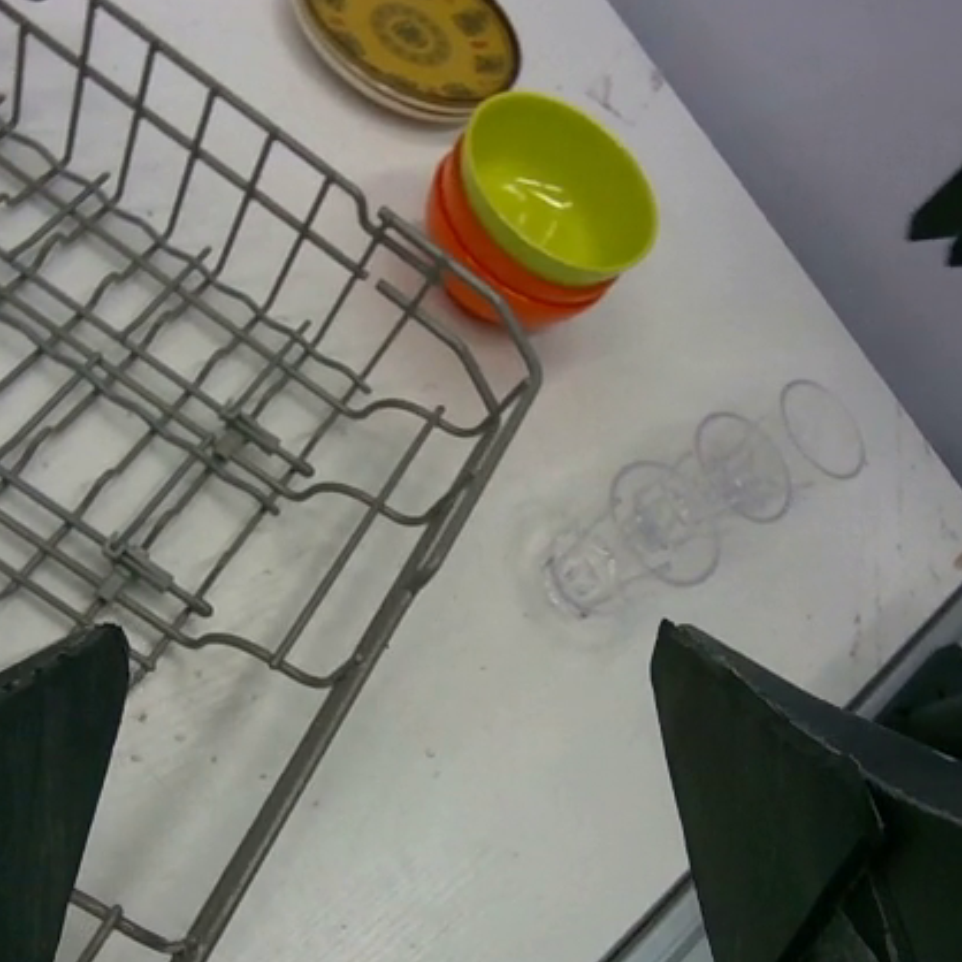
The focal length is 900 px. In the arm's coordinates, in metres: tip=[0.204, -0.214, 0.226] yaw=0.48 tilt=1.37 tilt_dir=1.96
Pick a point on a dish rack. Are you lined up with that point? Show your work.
Dish rack: at (56, 350)
Where the gripper would land if lowered vertically: (139, 878)
Error right in the image ≈ -0.068 m
Error up in the image ≈ 0.207 m
Image right, in the arm's axes = (cos(yaw), sin(yaw)) = (cos(0.48), sin(0.48)) = (0.887, 0.462)
Image up, in the arm's axes = (-sin(yaw), cos(yaw)) = (-0.462, 0.887)
Move = error right * image right + error up * image up = -0.068 * (0.887, 0.462) + 0.207 * (-0.462, 0.887) = (-0.156, 0.152) m
New position = tip + move = (0.204, -0.214) + (-0.156, 0.152) = (0.048, -0.062) m
Distance to move = sqrt((-0.156)^2 + 0.152^2) = 0.218 m
Lined up (within 0.02 m)? 0.218 >= 0.02, so no
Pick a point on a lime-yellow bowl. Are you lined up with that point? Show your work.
Lime-yellow bowl: at (558, 189)
Where the gripper would land if lowered vertically: (139, 878)
Error right in the image ≈ 0.161 m
Error up in the image ≈ 0.366 m
Image right, in the arm's axes = (cos(yaw), sin(yaw)) = (cos(0.48), sin(0.48)) = (0.887, 0.462)
Image up, in the arm's axes = (-sin(yaw), cos(yaw)) = (-0.462, 0.887)
Move = error right * image right + error up * image up = 0.161 * (0.887, 0.462) + 0.366 * (-0.462, 0.887) = (-0.026, 0.399) m
New position = tip + move = (0.204, -0.214) + (-0.026, 0.399) = (0.178, 0.185) m
Distance to move = sqrt((-0.026)^2 + 0.399^2) = 0.400 m
Lined up (within 0.02 m)? 0.400 >= 0.02, so no
